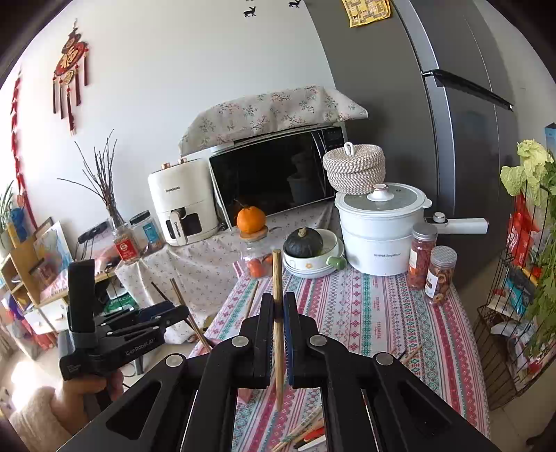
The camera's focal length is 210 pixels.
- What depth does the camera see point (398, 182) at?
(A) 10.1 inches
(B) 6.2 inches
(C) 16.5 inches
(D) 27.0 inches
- (D) 27.0 inches
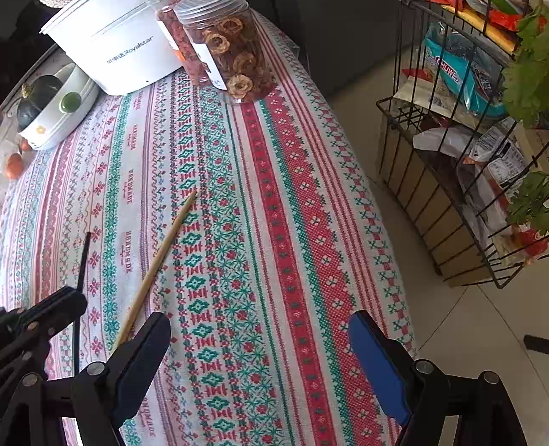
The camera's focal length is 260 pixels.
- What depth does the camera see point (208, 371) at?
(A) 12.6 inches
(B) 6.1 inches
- (B) 6.1 inches
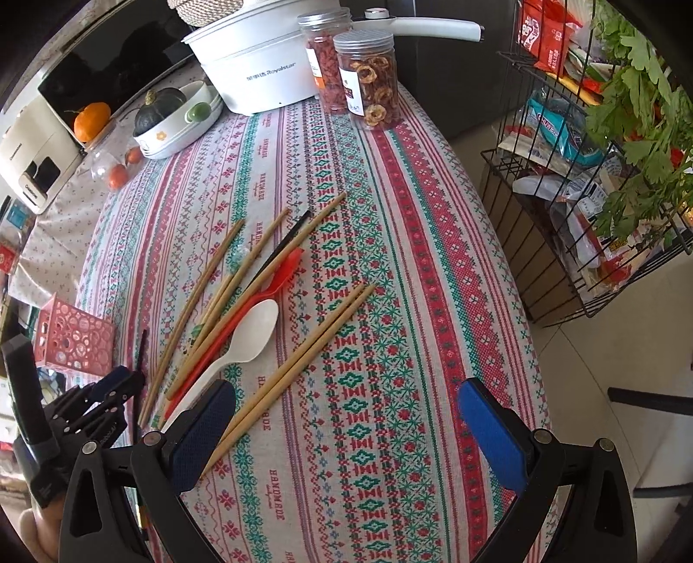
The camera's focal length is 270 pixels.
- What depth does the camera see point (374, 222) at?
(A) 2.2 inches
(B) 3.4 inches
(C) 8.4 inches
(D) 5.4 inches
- (C) 8.4 inches
